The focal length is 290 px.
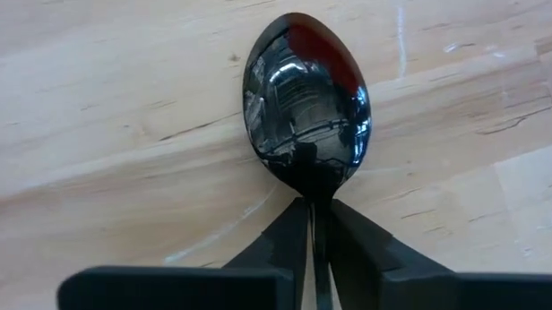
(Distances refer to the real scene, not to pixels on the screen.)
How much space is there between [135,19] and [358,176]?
0.349 feet

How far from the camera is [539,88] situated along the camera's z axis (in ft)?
0.419

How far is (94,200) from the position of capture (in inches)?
4.29

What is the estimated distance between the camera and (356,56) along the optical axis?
119 mm

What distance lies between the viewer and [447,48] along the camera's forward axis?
12.3 centimetres

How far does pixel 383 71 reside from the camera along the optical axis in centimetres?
12.0

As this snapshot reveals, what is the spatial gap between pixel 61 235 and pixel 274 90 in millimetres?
95

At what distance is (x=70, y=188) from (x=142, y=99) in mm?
42

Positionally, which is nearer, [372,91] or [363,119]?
[363,119]

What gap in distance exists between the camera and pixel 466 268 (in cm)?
12.5

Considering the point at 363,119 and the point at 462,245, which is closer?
the point at 363,119

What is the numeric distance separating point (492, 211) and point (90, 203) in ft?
0.548

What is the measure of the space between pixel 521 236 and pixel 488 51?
0.276 feet

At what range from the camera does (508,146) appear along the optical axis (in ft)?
0.414

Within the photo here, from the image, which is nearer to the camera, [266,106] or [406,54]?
[266,106]

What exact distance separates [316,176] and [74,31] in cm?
10.3

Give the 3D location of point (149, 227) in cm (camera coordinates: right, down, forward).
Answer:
(-4.8, 2.8, 11.1)

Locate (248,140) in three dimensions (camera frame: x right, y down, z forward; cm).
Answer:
(-1.1, -0.6, 11.5)

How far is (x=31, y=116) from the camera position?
0.350 ft

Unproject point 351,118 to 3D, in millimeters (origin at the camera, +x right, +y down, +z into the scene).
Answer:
(24, -11, 90)

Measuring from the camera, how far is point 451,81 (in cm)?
12.3
